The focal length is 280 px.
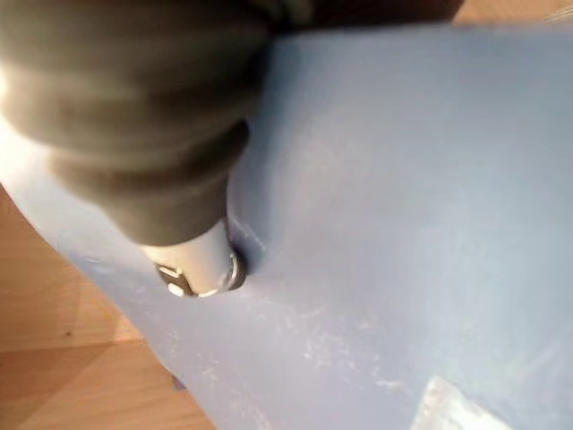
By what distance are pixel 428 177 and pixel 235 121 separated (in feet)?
0.157

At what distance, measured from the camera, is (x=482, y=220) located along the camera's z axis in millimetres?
65

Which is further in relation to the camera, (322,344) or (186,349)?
(186,349)

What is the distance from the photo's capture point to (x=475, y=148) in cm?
6.0

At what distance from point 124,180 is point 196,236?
27 mm

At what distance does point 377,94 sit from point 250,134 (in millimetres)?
36

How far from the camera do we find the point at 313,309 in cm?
10.6

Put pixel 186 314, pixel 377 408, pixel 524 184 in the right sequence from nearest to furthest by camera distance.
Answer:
1. pixel 524 184
2. pixel 377 408
3. pixel 186 314

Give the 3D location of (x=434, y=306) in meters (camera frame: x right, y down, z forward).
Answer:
(0.046, 0.022, 0.081)

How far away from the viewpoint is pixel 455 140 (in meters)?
0.062

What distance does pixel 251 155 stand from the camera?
3.41 inches

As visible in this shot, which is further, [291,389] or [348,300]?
[291,389]

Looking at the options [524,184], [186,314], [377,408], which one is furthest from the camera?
[186,314]

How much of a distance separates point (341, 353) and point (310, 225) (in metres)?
0.056

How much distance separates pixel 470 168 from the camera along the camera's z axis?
6.3 cm

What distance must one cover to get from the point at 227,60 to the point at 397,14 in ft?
0.149

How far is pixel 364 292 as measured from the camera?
9.1 centimetres

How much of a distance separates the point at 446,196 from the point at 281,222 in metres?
0.047

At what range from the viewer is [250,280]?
4.58 inches

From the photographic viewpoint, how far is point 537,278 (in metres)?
0.063

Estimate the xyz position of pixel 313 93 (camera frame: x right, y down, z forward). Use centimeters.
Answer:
(1.0, -3.3, 7.1)

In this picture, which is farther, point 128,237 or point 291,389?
point 291,389

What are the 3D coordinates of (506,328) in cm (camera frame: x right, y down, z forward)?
(5.9, 2.5, 7.2)
